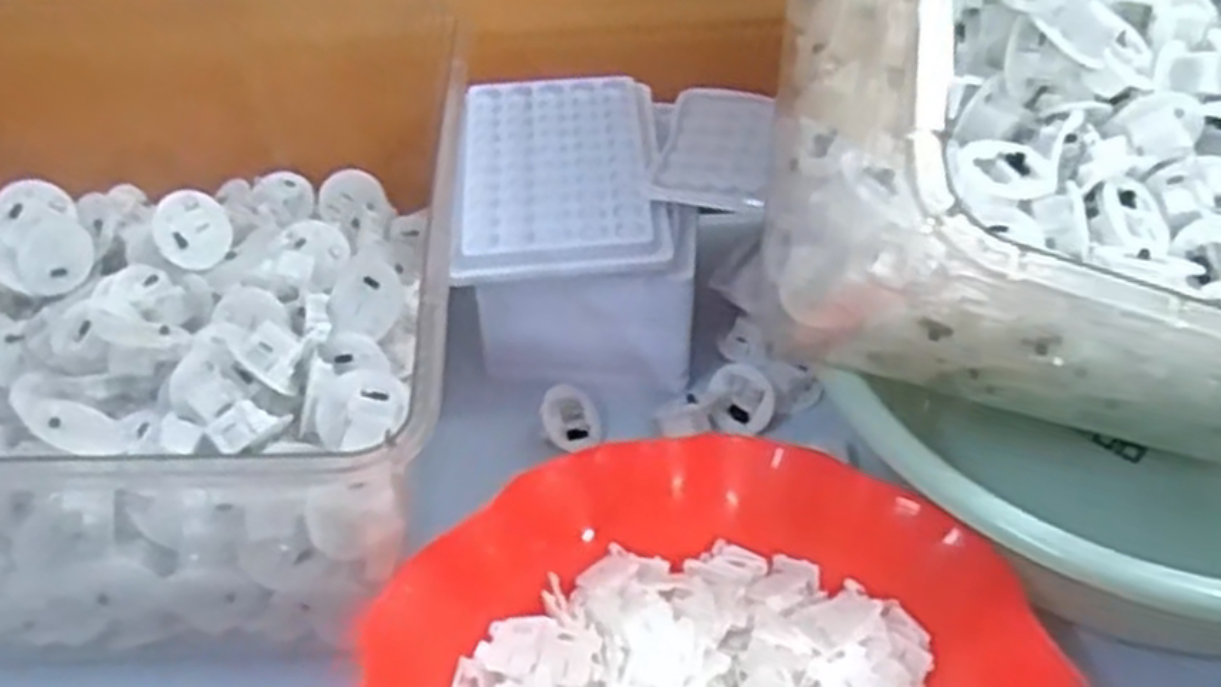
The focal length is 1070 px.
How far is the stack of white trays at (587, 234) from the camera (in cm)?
51.8
